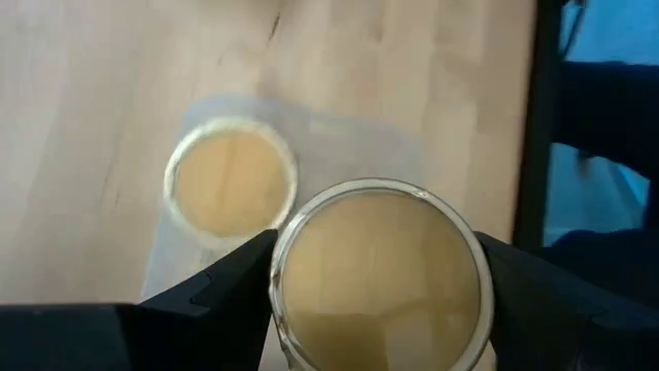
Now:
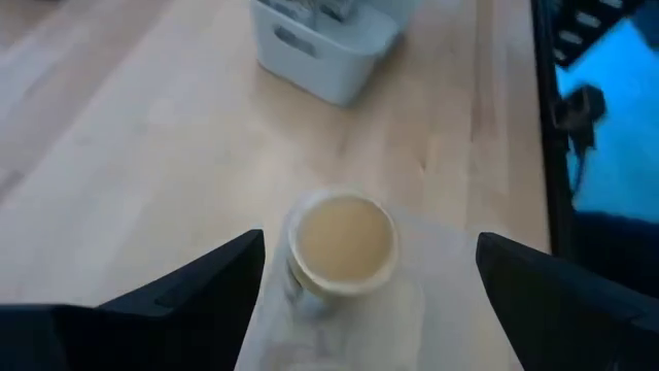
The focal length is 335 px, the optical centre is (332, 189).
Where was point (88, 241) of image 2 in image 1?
[2, 172]
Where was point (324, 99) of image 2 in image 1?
out of view
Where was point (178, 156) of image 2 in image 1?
[77, 60]
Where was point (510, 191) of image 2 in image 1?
[485, 58]
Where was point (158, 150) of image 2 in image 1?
[50, 56]
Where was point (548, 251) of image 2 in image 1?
[521, 128]
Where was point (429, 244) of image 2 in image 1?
[383, 134]
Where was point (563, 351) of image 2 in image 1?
on the gripper
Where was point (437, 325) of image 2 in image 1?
hidden
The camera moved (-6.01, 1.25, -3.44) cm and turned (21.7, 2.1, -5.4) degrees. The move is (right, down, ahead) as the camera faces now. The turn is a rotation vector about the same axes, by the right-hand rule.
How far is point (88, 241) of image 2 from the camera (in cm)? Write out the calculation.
Same point in image 1: (2, 172)
Lens distortion: small
With the camera's turn undone = (2, 172) rotated by (-21.7, -2.1, 5.4) degrees = (-39, 269)
Shift in x = -39 − 88 = -127 px
Pixels from centre = -39 − 332 = -371 px
Depth = (focal length × move right − pixels from centre × move ahead) ÷ shift = (335 × (-6.01) − (-371) × (-3.44)) ÷ (-127) = (-2013.35 − 1276.24) ÷ (-127) = -3289.59 ÷ (-127) = 25.9 cm
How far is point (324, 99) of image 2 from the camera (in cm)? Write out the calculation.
Same point in image 1: out of view, so can't triangulate
Depth by eye ≈ 36.3 cm
